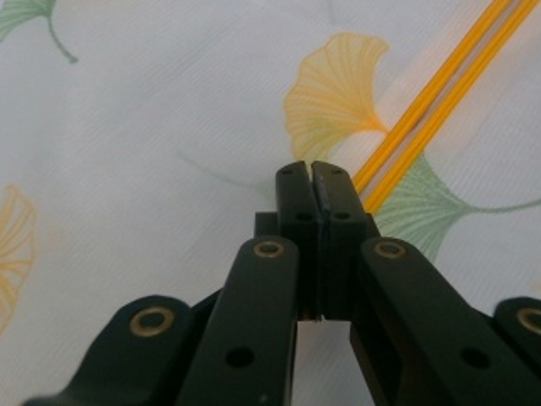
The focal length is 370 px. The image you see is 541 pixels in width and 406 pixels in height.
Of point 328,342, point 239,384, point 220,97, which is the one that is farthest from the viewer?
point 220,97

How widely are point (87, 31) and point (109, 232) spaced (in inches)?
3.02

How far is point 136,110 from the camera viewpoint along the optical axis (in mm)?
123

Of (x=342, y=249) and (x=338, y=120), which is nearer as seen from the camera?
(x=342, y=249)

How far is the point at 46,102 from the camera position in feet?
0.42

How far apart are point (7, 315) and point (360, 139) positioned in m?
0.12

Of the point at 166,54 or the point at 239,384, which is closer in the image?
the point at 239,384

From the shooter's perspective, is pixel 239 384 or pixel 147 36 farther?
pixel 147 36

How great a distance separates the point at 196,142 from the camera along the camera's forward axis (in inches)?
4.68

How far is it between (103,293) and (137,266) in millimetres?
12

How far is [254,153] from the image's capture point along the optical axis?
11.7 centimetres

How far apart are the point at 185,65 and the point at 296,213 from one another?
7.7 centimetres

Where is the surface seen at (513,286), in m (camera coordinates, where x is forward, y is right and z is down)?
(0.102, 0.069, 0.024)

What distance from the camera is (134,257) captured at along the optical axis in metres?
0.11

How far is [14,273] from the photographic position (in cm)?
11.1

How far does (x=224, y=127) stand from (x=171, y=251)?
42 millimetres

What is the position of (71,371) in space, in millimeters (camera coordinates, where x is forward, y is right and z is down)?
(103, -55, 47)

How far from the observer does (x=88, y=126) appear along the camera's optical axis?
0.403 ft

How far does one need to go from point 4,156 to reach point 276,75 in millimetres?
94

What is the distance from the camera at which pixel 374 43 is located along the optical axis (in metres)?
0.12

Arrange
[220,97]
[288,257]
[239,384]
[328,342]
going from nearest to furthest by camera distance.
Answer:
[239,384], [288,257], [328,342], [220,97]

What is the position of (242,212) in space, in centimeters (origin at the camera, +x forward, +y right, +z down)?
(11.2, -0.8, 0.3)

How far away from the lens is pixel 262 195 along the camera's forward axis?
113 millimetres
